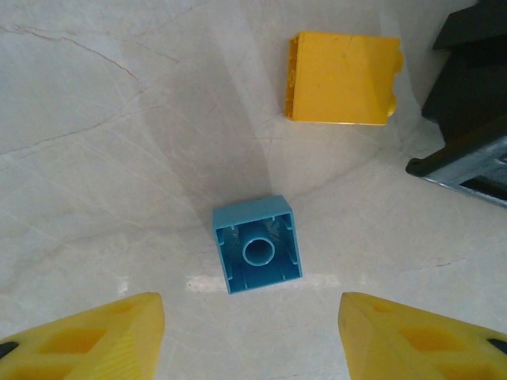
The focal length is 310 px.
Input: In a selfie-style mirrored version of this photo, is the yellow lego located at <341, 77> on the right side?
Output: no
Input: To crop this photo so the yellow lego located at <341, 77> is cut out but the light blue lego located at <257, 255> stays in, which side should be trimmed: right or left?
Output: right
